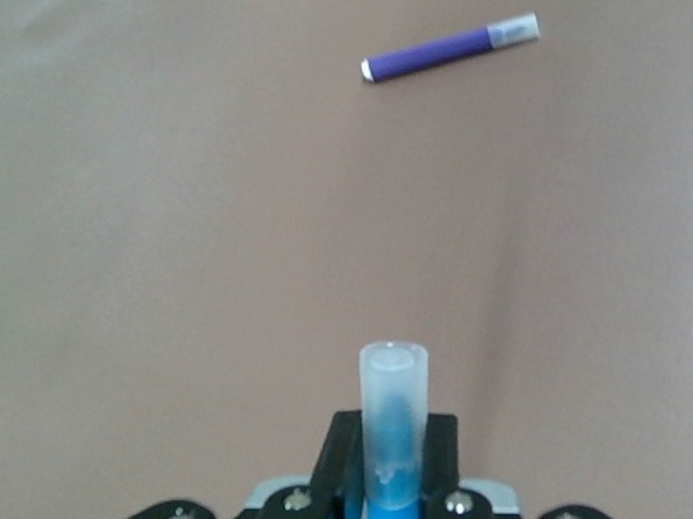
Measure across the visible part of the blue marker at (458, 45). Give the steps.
Real span: about 13.1 cm
Endpoints: (362, 72), (536, 25)
Span in the image = sqrt((536 - 362)^2 + (72 - 25)^2) = 180 px
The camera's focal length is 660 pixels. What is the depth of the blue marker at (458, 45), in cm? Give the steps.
Distance from the camera = focal length * real span / span in the image = 660 * 13.1 / 180 = 48.0 cm
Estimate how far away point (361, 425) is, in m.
0.155
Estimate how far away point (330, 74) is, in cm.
51.0
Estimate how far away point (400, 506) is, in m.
0.150
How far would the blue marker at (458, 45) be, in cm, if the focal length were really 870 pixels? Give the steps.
Distance from the camera = focal length * real span / span in the image = 870 * 13.1 / 180 = 63.3 cm
